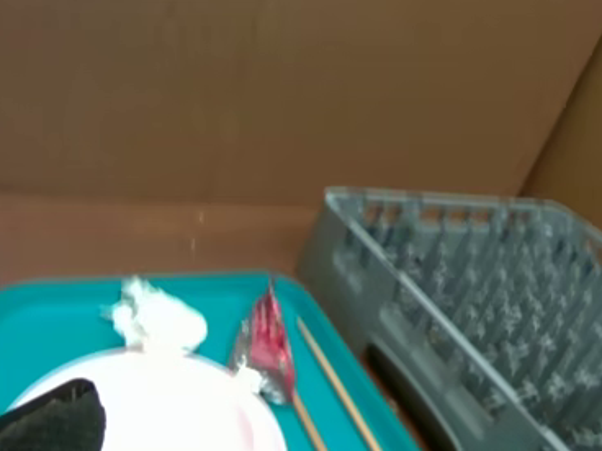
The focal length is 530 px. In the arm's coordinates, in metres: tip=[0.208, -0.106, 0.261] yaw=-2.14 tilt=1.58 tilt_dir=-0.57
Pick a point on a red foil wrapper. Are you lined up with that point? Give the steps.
Red foil wrapper: at (260, 360)
Spot straight below the gripper: below the picture
Gap right in the picture ≈ 0.006 m
Gap up in the picture ≈ 0.277 m
Picture right, in the arm's axes = (cos(yaw), sin(yaw)) = (cos(-2.14), sin(-2.14)) = (-0.539, -0.842)
Picture up, in the arm's axes = (-sin(yaw), cos(yaw)) = (0.842, -0.539)
Move = gap right × picture right + gap up × picture up = 0.006 × (-0.539, -0.842) + 0.277 × (0.842, -0.539) = (0.230, -0.154) m
New position = tip + move = (0.208, -0.106) + (0.230, -0.154) = (0.438, -0.260) m
Length of the move = √(0.230² + (-0.154)²) = 0.277 m
Lined up (within 0.02 m)? 0.277 ≥ 0.02, so no
